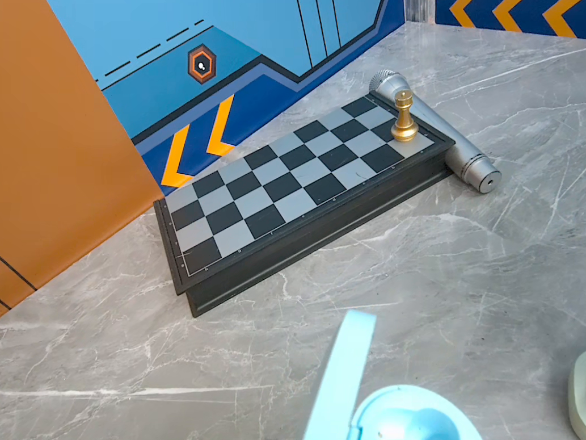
Operator: the open charging case at (409, 401) further than 200 millimetres from cam
(yes/no)
Robot: no
Operator: Need depth of the surface at (198, 330) from the camera.
Robot: 369 millimetres
Operator: Relative to the camera, is the surface at (24, 156) farther off than the surface at (58, 420)? (yes/no)
Robot: yes
Operator: Work out whether the surface at (394, 187) or the surface at (418, 340) is the more distant one.
Robot: the surface at (394, 187)
Operator: Estimate the camera's range to the surface at (112, 260).
Robot: 478 millimetres
Operator: Can you tell how far the surface at (85, 318) is from the camera?
Robot: 420 millimetres
Operator: Say how far the surface at (394, 187) is from the surface at (58, 420).
Robot: 384 millimetres
